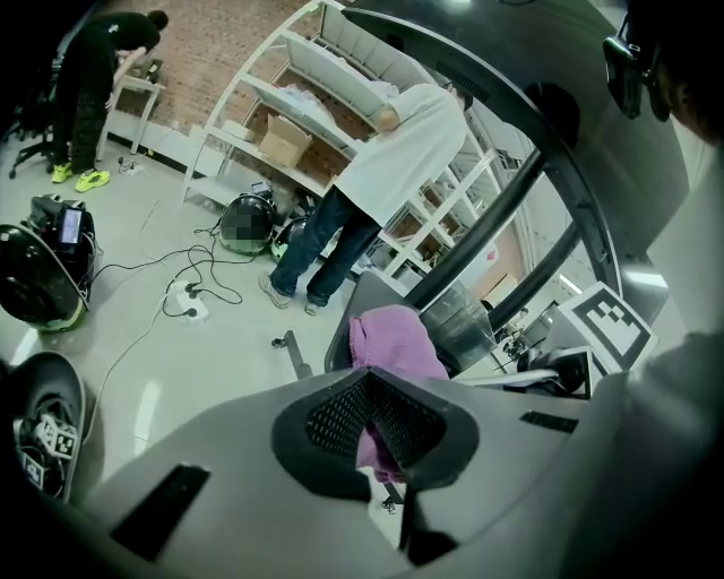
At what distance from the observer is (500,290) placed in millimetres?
3724

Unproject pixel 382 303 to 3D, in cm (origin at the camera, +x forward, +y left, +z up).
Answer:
(26.2, -3.0, -2.9)

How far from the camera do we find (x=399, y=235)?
7.422 feet

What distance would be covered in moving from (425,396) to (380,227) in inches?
34.79

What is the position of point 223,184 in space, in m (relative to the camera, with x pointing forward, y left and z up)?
(1.129, 1.238, 0.890)

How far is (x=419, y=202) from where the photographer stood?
4.676 ft

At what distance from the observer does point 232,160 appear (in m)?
1.255

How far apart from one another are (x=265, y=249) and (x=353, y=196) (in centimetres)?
93.3

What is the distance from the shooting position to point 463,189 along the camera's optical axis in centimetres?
141.2

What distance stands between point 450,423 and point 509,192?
40.3cm

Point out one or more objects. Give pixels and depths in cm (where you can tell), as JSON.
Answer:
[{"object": "cloth", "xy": [390, 338]}, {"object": "white coat", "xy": [390, 147], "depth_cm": 56.7}]

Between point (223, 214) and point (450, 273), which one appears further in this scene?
point (223, 214)

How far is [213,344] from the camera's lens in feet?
1.735

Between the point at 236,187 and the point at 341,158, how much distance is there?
42.75 inches

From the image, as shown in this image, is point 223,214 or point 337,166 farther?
point 337,166

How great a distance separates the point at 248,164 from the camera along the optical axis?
135.4 centimetres

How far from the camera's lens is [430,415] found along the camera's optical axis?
0.056 m

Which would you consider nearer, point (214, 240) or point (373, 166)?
point (373, 166)
